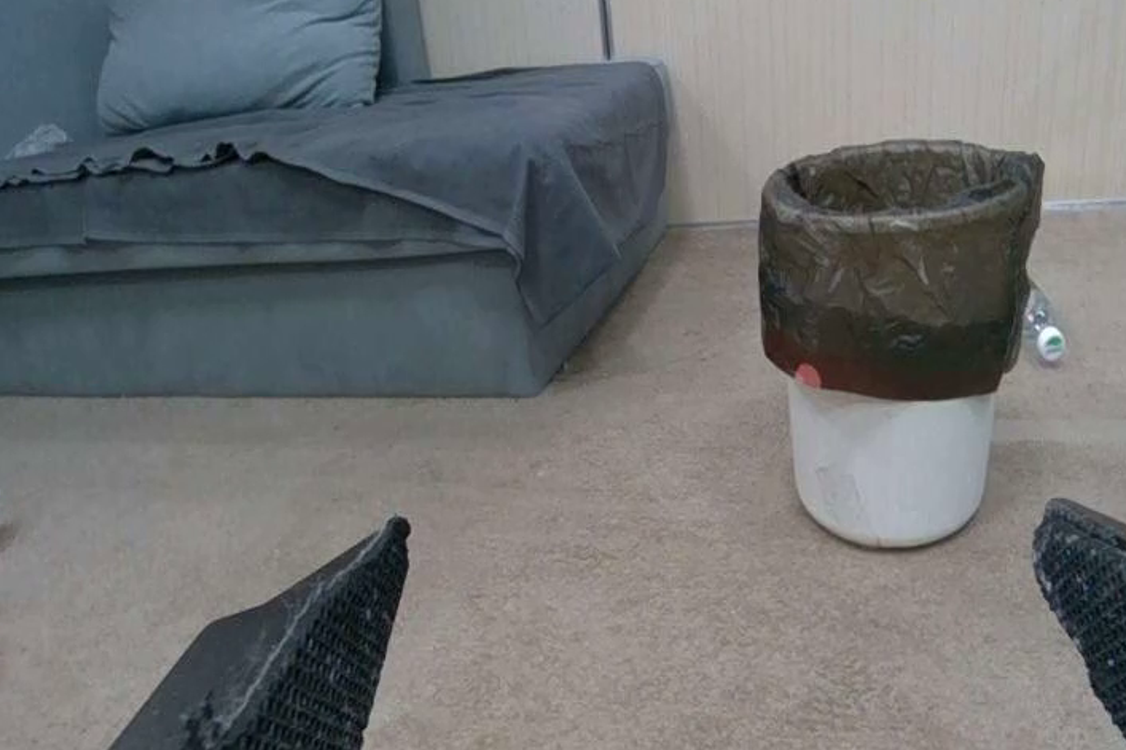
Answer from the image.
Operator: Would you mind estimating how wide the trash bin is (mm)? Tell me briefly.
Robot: The trash bin is approximately 226mm in width.
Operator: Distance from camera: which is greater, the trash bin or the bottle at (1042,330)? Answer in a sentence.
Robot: Comparing the trash bin with the bottle at (1042,330), the object at greater depth is the bottle.
